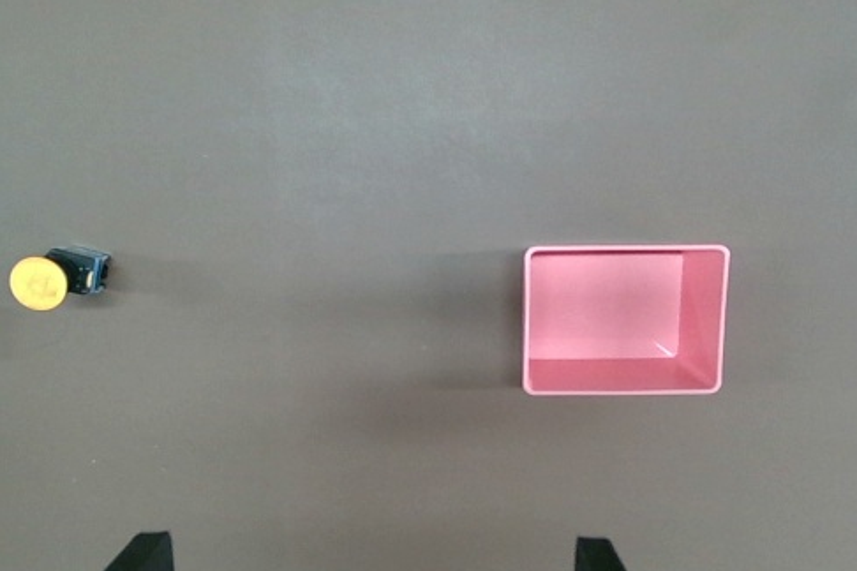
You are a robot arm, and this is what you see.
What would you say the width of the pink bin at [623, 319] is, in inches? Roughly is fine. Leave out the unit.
6

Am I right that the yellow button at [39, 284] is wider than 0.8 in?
Yes

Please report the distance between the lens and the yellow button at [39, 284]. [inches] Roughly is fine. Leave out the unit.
19

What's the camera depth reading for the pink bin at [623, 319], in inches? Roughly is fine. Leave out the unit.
22

